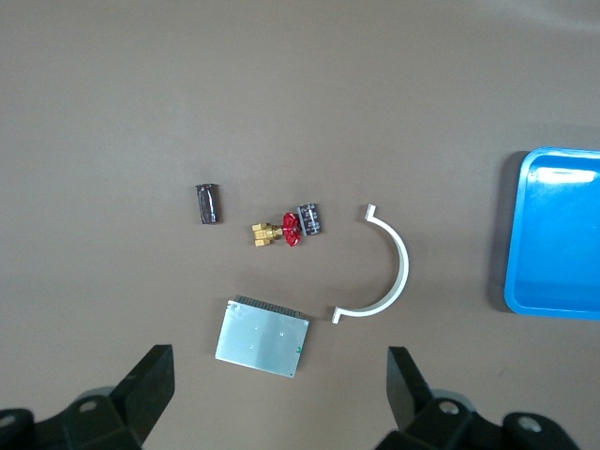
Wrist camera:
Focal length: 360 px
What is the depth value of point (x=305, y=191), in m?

Point (x=305, y=191) sits about 0.586 meters away.

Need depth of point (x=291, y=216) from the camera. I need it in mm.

The camera is 559 millimeters from point (x=291, y=216).

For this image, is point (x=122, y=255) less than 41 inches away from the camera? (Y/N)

Y

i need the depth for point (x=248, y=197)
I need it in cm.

About 58.8 centimeters from the camera.

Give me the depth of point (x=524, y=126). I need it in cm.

It's roughly 57.5 centimeters from the lens.

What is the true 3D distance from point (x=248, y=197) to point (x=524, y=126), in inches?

approx 17.9 inches

